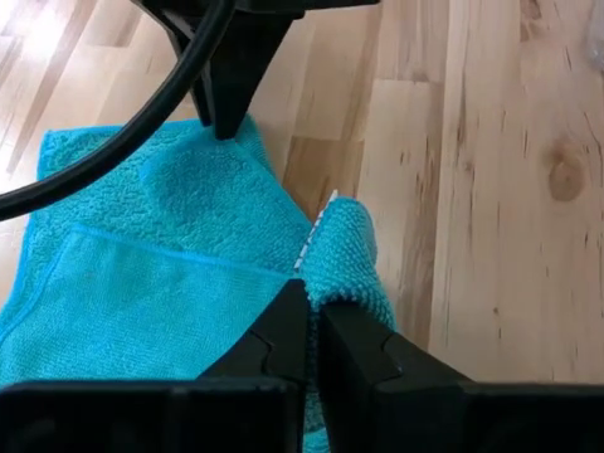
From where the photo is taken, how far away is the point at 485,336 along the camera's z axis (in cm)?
20.2

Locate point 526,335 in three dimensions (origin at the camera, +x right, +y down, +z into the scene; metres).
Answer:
(0.108, 0.052, 0.201)

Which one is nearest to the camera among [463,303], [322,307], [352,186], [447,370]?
[447,370]

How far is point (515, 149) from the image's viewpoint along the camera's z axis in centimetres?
24.0

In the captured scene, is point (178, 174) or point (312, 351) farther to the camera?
point (178, 174)

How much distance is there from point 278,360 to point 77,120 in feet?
0.90

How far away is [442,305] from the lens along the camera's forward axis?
0.21 meters

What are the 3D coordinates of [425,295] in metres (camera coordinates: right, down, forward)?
(0.063, 0.035, 0.211)

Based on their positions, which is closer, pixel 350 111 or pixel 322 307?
pixel 322 307

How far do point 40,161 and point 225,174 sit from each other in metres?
0.13

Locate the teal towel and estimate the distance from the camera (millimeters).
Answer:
[162,283], 222 millimeters

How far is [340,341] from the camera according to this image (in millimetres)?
73

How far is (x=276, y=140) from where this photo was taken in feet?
0.83

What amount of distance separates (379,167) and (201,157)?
0.349ft

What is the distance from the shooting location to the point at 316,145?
25.0cm

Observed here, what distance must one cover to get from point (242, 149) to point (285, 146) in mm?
26

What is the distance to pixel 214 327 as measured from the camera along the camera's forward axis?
209 mm

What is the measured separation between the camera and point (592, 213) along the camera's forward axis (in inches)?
8.76
